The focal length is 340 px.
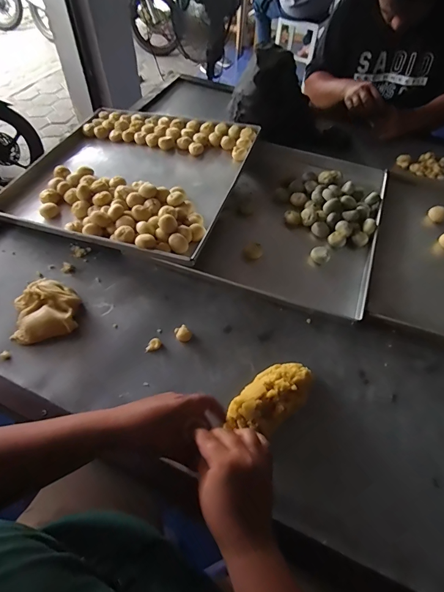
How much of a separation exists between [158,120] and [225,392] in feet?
2.594

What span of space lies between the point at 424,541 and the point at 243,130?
0.913 metres

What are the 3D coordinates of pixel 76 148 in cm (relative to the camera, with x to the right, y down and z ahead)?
(-40.2, -40.6, 93.5)

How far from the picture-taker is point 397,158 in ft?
3.180

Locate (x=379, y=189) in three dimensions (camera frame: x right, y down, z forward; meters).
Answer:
(0.394, -0.265, 0.848)

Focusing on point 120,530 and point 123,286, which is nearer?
point 120,530

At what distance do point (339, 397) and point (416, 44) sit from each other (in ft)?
3.747

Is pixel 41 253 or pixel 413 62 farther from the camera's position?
pixel 413 62

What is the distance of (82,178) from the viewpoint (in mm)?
803

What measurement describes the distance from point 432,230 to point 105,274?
748 millimetres

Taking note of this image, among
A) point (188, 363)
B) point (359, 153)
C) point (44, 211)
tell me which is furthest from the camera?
point (359, 153)

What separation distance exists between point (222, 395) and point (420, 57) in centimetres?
119.9

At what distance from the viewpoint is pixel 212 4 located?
1.319m

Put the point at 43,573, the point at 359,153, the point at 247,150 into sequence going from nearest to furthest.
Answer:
the point at 43,573, the point at 247,150, the point at 359,153

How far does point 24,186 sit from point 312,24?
91.33 inches

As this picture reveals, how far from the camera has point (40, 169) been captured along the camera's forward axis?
0.865 m

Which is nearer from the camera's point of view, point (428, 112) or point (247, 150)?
point (247, 150)

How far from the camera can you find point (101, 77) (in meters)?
1.705

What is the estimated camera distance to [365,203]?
0.822 m

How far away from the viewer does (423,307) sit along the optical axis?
67.0 centimetres

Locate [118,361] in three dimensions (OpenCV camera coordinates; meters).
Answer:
(-0.178, 0.113, 0.582)

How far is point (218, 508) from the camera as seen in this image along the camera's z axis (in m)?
0.357

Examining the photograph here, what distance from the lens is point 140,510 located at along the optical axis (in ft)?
1.599
